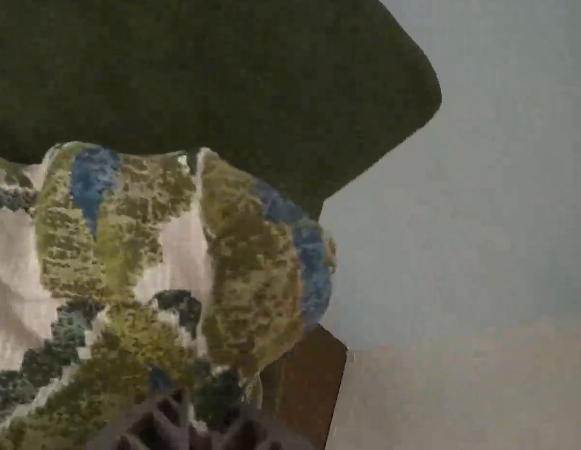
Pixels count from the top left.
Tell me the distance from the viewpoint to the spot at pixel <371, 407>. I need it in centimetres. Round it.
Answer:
157 centimetres.
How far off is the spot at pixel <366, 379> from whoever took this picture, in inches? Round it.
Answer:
66 inches.
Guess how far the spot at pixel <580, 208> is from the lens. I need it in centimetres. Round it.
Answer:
104 centimetres.
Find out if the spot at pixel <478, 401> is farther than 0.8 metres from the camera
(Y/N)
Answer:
Y.
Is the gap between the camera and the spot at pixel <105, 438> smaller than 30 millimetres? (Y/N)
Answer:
N.
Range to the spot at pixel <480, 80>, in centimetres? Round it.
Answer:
89 centimetres.
